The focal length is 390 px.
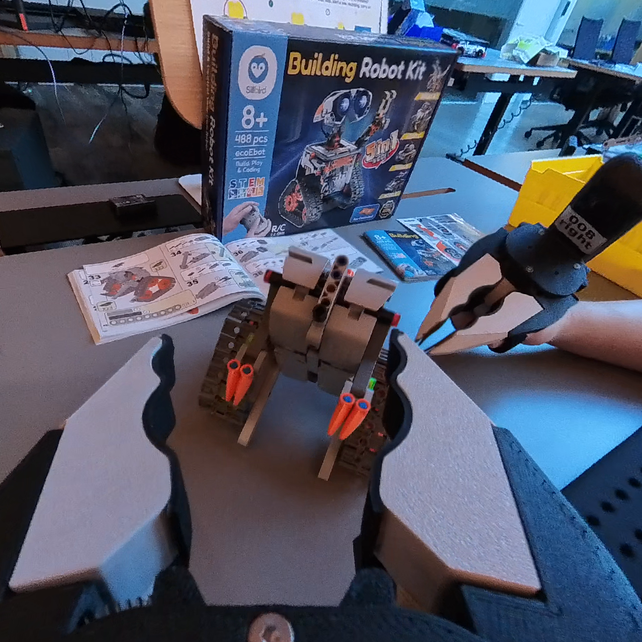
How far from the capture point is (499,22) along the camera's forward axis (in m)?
5.798

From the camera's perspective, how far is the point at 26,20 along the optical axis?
1.231 m

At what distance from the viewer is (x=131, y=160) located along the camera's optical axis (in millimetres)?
2560

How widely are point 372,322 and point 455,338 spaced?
0.433 ft

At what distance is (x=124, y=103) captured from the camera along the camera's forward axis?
3.460 m

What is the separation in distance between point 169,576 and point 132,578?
11 millimetres

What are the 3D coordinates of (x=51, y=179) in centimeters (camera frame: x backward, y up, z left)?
(-167.0, 60.0, 118.8)

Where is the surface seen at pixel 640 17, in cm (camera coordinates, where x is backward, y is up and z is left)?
(-597.5, 376.4, -401.1)

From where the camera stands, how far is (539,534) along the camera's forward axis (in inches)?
2.60

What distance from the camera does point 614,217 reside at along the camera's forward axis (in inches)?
12.27

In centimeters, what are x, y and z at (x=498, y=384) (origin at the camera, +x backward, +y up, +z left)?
(-40.9, -7.0, -17.8)

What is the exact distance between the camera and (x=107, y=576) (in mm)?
53

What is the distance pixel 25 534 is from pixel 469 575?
0.075 m

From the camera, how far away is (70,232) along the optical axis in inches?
18.92

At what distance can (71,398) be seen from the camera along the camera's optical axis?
29.0 centimetres
